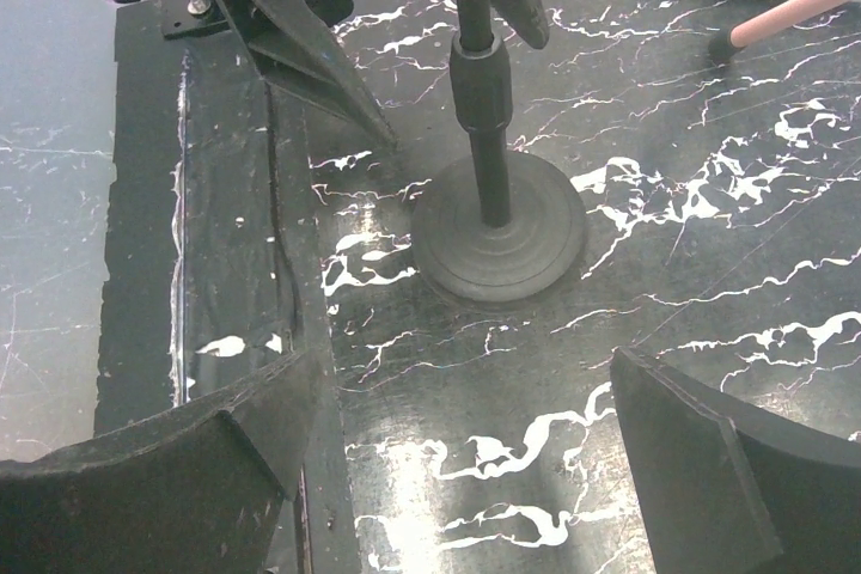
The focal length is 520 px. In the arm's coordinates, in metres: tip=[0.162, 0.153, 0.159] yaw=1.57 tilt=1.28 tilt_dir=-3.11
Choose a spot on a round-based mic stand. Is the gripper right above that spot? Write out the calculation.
Round-based mic stand: pixel (501, 218)
Where the gripper would land: (489, 432)
Offset right in the image ≈ 0.011 m
Offset up in the image ≈ 0.117 m
Image right, in the arm's axes = (cos(yaw), sin(yaw)) = (cos(1.57), sin(1.57)) = (0.001, 1.000)
Image up, in the arm's axes = (-sin(yaw), cos(yaw)) = (-1.000, 0.001)
Move = offset right * image right + offset up * image up = 0.011 * (0.001, 1.000) + 0.117 * (-1.000, 0.001) = (-0.117, 0.011) m
Goal = tip + move = (0.162, 0.153) + (-0.117, 0.011) = (0.045, 0.164) m
Length of the move = sqrt((-0.117)^2 + 0.011^2) = 0.118 m
Lined up (within 0.02 m)? 0.118 >= 0.02, so no
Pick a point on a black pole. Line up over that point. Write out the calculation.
Black pole: pixel (480, 65)
Where the gripper would land: (489, 432)
Offset right in the image ≈ 0.006 m
Offset up in the image ≈ 0.113 m
Image right, in the arm's axes = (cos(yaw), sin(yaw)) = (cos(1.57), sin(1.57)) = (0.001, 1.000)
Image up, in the arm's axes = (-sin(yaw), cos(yaw)) = (-1.000, 0.001)
Move = offset right * image right + offset up * image up = 0.006 * (0.001, 1.000) + 0.113 * (-1.000, 0.001) = (-0.113, 0.006) m
Goal = tip + move = (0.162, 0.153) + (-0.113, 0.006) = (0.049, 0.159) m
Length of the move = sqrt((-0.113)^2 + 0.006^2) = 0.113 m
Already lined up (within 0.02 m)? 0.113 >= 0.02, so no
